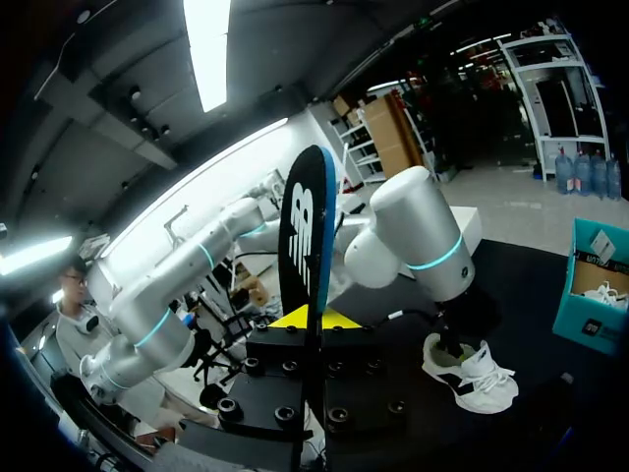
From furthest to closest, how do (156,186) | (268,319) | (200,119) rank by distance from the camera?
1. (156,186)
2. (200,119)
3. (268,319)

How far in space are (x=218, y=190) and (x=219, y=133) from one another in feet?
4.430

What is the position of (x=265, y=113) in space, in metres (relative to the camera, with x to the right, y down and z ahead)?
(-1.210, -2.839, 4.316)

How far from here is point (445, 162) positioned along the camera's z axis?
3090 millimetres

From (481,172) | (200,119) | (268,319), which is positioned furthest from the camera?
(200,119)

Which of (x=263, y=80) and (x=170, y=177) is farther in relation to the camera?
(x=170, y=177)

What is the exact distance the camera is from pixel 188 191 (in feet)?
13.074

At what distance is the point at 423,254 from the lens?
0.794 feet

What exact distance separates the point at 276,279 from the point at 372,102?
3.471 m

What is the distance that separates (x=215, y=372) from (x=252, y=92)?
16.456 feet

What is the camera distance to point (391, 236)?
0.854ft

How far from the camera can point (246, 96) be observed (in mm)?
3673

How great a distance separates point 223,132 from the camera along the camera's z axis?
4.055 meters

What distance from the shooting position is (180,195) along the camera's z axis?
3.928 m

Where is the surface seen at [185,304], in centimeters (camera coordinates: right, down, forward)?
(-135.0, 74.4, 174.6)

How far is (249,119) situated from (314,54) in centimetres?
212.3

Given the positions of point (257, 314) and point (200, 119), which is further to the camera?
point (200, 119)

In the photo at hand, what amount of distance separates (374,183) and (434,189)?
512.4 centimetres

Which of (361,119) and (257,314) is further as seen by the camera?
(361,119)

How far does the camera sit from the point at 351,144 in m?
4.971

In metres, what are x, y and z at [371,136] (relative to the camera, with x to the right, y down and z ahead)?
(1.059, -1.826, 3.574)

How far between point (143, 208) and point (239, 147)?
2.749 meters

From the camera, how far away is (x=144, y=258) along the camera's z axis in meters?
3.683
